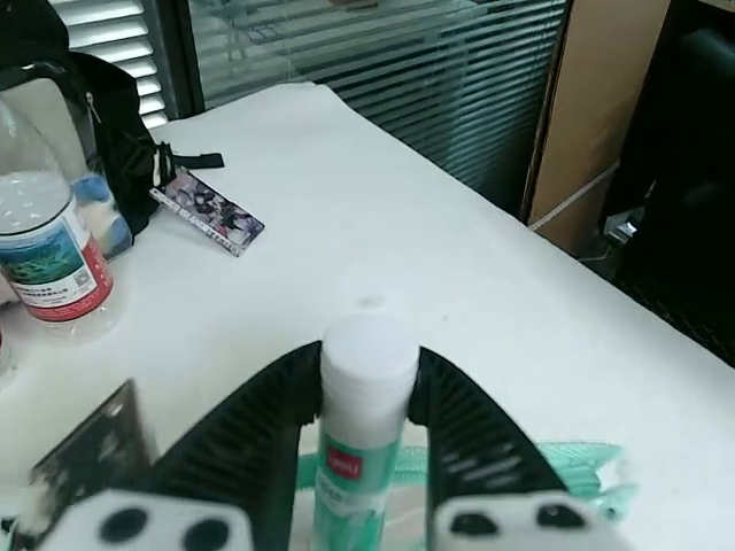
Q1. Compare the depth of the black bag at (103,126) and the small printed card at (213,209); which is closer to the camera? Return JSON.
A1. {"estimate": "black bag"}

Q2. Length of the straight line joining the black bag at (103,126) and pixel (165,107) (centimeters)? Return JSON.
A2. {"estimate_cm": 26.7}

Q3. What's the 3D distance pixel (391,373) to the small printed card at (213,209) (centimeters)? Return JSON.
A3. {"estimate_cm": 43.6}

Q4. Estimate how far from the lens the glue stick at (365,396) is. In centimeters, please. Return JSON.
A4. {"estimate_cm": 12.1}

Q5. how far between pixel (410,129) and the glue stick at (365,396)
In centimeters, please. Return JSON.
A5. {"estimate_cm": 93.6}

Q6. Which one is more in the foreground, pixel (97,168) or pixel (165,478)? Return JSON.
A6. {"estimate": "pixel (165,478)"}

